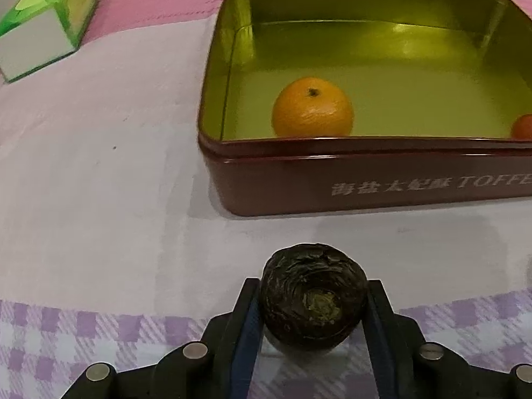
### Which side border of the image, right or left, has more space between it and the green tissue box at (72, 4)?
Right

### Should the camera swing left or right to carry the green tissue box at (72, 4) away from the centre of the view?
Right

